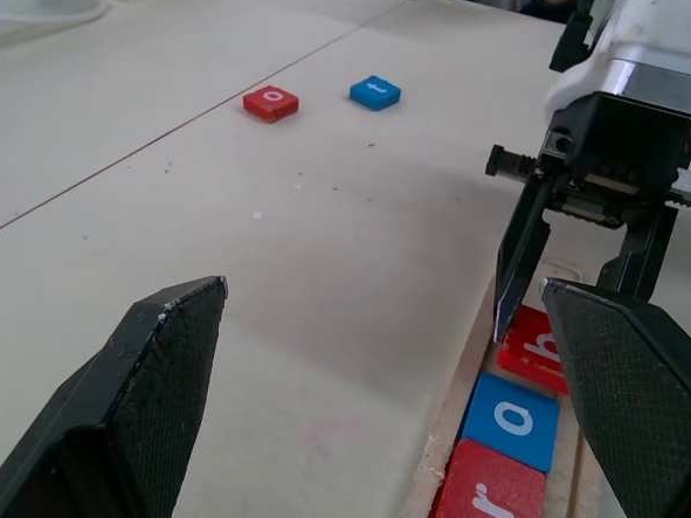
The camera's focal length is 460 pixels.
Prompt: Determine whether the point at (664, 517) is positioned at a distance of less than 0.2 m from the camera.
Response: Yes.

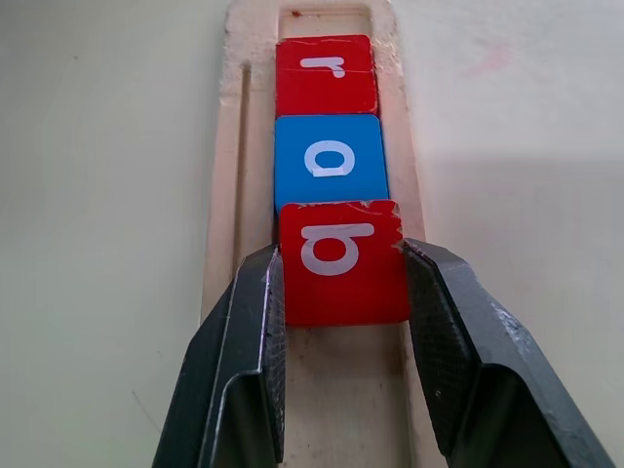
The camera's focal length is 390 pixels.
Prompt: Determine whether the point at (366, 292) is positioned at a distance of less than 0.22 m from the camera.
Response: Yes.

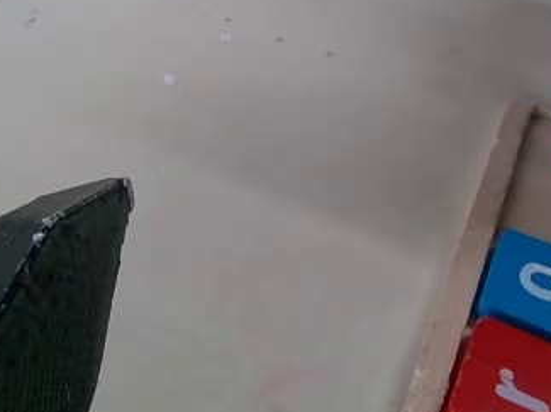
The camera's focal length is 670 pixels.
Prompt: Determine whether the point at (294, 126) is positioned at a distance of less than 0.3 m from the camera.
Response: Yes.

